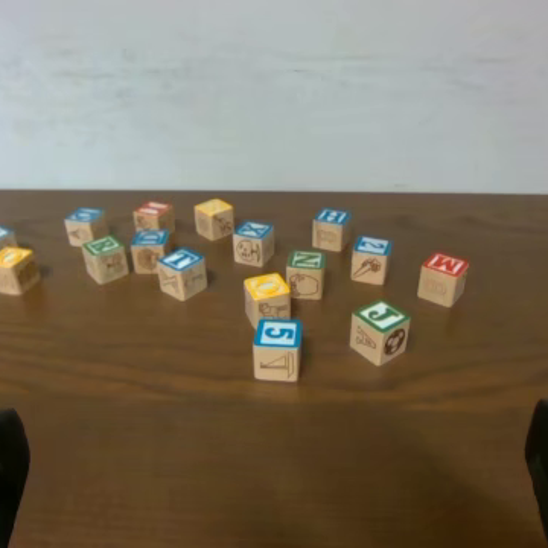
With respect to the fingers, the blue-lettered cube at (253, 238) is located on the left.
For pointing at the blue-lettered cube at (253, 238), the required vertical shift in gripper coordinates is down.
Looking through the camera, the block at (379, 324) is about 0.34 m away.
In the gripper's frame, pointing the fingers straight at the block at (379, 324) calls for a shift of 0.08 m to the right and 0.10 m down.
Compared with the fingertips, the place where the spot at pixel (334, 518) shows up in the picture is lower.
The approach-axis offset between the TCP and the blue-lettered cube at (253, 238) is 0.35 m.
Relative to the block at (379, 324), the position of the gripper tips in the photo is lower.
